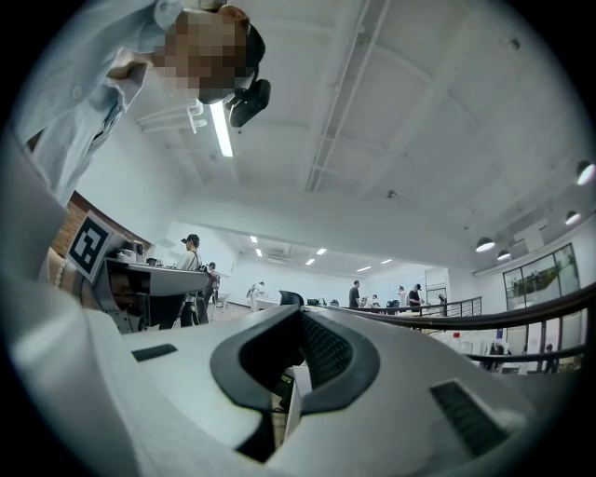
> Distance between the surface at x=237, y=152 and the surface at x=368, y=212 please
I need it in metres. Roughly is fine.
They're about 3.2 m apart.
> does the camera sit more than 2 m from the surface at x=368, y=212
Yes
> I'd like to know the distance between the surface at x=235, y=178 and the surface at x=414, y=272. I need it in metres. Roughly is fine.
It's about 6.8 m.
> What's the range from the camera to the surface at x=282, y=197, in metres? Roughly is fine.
3.0 m or so.
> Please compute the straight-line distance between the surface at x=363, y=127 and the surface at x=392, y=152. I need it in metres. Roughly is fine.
Straight line: 0.8 m.
